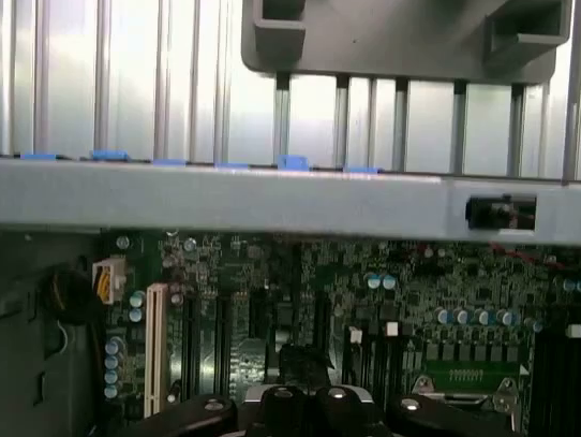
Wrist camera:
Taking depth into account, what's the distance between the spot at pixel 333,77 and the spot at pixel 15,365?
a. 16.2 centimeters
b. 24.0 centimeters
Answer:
b
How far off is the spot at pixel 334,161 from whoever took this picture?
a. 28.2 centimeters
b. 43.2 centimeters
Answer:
a
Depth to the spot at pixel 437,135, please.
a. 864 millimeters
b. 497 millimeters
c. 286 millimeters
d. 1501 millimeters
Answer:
c
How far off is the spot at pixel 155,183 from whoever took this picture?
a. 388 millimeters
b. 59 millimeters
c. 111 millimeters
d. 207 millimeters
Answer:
c
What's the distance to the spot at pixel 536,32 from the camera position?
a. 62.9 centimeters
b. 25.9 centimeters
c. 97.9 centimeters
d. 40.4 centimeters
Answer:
b
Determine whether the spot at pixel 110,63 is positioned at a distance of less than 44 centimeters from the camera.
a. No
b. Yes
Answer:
b
